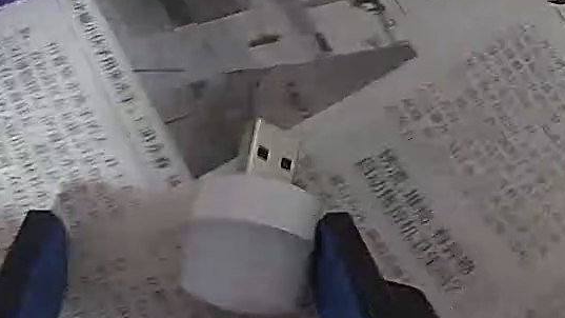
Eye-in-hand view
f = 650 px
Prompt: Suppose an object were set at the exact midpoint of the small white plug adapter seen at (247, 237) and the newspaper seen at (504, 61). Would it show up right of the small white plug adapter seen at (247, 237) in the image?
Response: yes

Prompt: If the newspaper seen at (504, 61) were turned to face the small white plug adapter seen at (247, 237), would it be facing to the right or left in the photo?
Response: left

